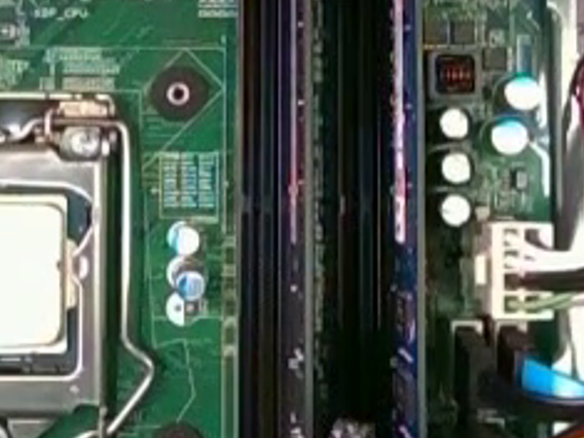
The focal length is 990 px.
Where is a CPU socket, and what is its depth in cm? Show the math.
Pixel: (6, 185)
Edges: (6, 98), (6, 424)
Span in pixels = 424 - 98 = 326 px
Physical span ≈ 6.8 cm
Distance from the camera = focal length × physical span / span in pixels = 990 × 6.8 / 326 = 20.7 cm
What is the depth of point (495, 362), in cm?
19.1
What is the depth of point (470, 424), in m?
0.195
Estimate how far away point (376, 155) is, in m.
0.205
